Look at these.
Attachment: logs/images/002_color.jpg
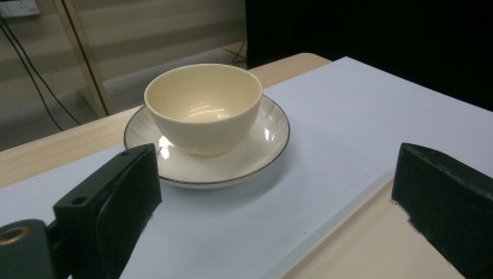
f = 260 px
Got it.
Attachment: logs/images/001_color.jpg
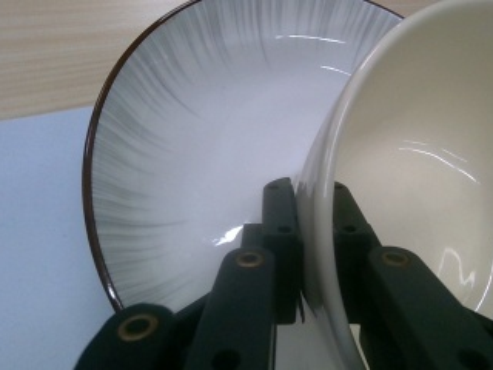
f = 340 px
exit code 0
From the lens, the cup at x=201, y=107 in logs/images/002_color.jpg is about 13.3 inches away.
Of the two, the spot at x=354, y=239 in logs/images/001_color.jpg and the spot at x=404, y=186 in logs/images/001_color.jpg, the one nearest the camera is the spot at x=354, y=239 in logs/images/001_color.jpg.
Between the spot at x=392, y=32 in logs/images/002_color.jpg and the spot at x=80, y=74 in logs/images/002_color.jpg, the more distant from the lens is the spot at x=80, y=74 in logs/images/002_color.jpg.
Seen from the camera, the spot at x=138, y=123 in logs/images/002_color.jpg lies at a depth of 11.8 inches.
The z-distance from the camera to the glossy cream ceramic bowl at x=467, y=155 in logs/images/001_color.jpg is 4.8 inches.
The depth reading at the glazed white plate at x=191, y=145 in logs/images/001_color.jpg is 5.2 inches.
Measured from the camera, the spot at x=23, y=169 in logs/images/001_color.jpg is 4.9 inches away.
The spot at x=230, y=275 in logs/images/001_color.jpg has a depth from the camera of 2.5 inches.
